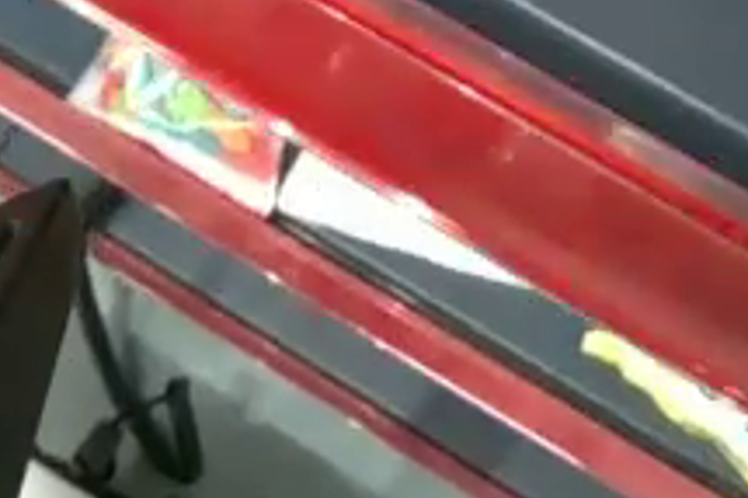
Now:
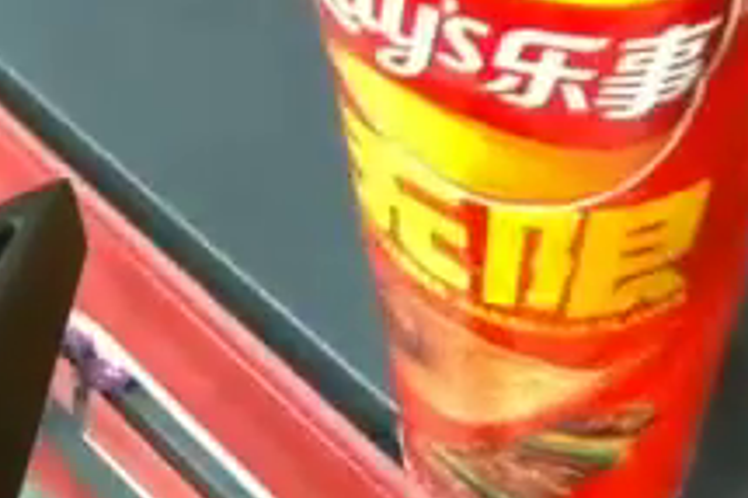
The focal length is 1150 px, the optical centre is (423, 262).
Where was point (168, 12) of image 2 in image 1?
out of view
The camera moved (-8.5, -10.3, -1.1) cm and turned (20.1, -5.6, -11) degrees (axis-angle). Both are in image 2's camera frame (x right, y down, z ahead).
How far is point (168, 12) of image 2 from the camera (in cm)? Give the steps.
Same point in image 1: out of view, so can't triangulate
Depth ≈ 35.5 cm
